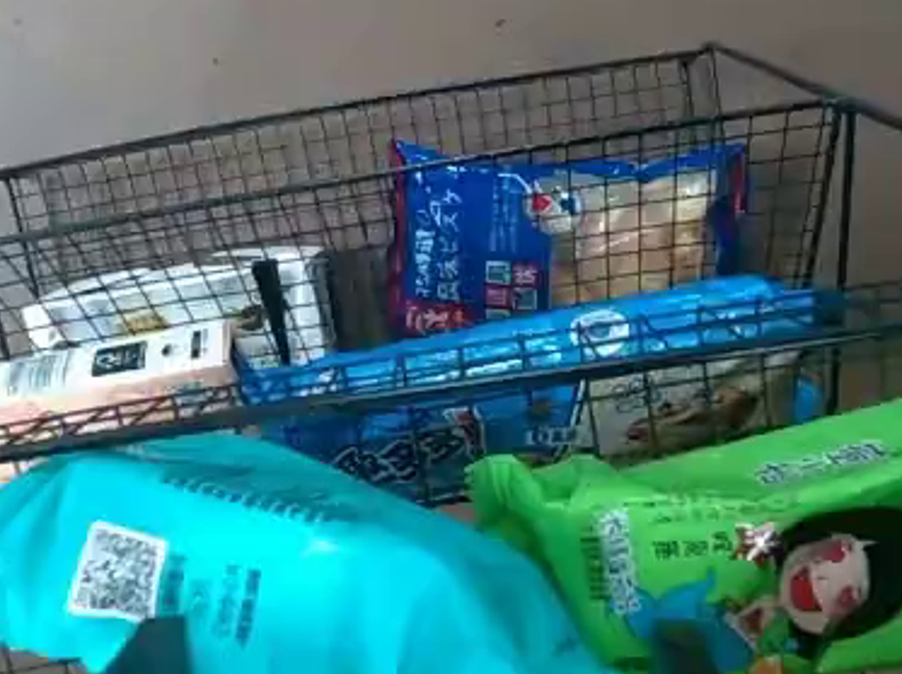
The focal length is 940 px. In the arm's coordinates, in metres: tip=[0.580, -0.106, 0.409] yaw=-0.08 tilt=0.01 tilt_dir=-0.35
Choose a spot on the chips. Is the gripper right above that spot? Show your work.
Chips: at (281, 612)
Where the gripper would land: (426, 640)
Error right in the picture ≈ -0.023 m
Error up in the picture ≈ 0.007 m
Picture right, in the arm's axes = (cos(yaw), sin(yaw)) = (cos(-0.08), sin(-0.08)) = (0.997, -0.080)
Picture up, in the arm's axes = (-sin(yaw), cos(yaw)) = (0.080, 0.997)
Move = error right × picture right + error up × picture up = -0.023 × (0.997, -0.080) + 0.007 × (0.080, 0.997) = (-0.022, 0.009) m
Goal = tip + move = (0.580, -0.106) + (-0.022, 0.009) = (0.558, -0.097) m
Length of the move = √((-0.022)² + 0.009²) = 0.024 m
Lined up (within 0.02 m)? 0.024 ≥ 0.02, so no
